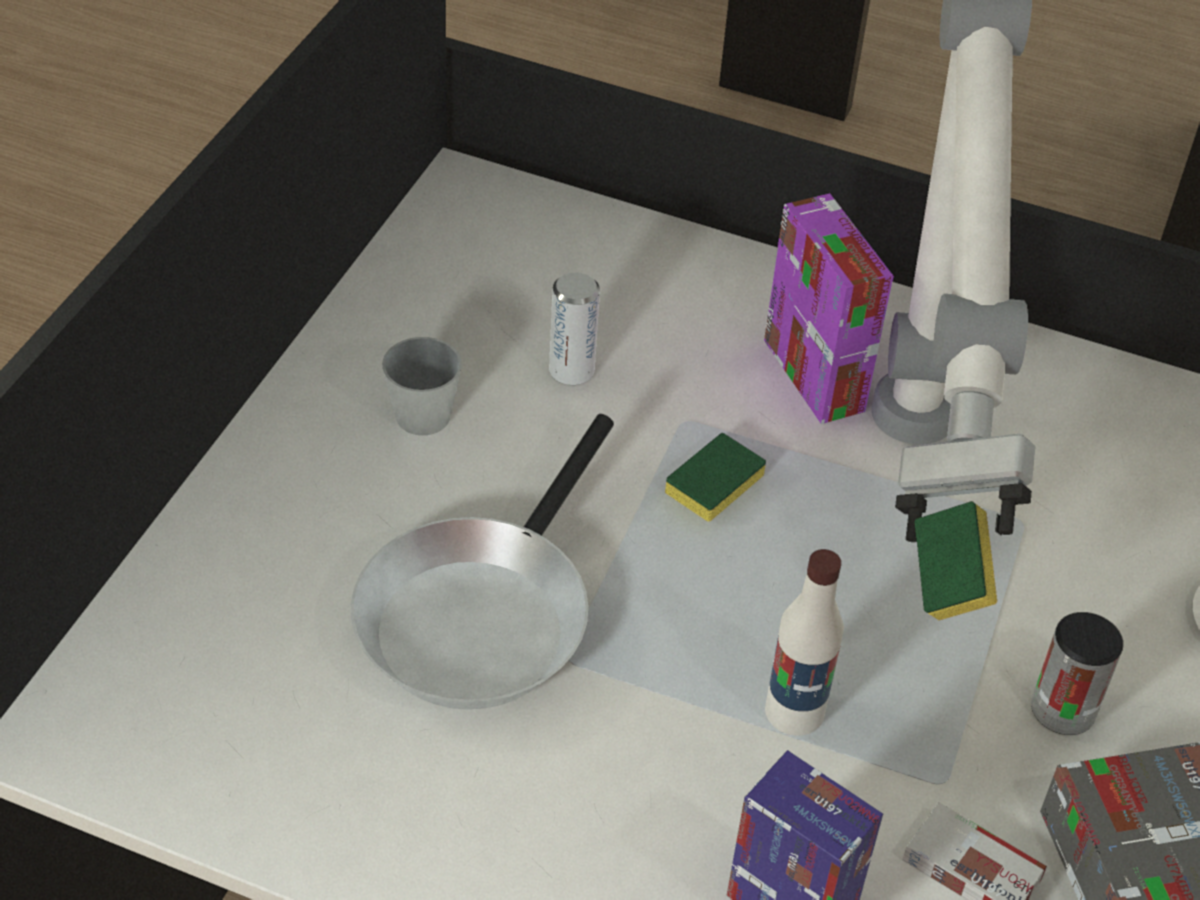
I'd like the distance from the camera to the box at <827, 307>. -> 7.1 feet.
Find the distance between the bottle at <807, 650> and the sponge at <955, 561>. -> 0.5 feet.
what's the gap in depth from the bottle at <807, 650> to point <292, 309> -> 1.4 feet.
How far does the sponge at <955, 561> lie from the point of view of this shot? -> 6.1 feet.
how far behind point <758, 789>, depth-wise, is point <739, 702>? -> 0.9 feet.
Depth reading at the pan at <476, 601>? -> 6.8 feet.
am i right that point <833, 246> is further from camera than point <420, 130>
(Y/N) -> N.
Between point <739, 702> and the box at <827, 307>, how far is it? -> 1.5 feet.
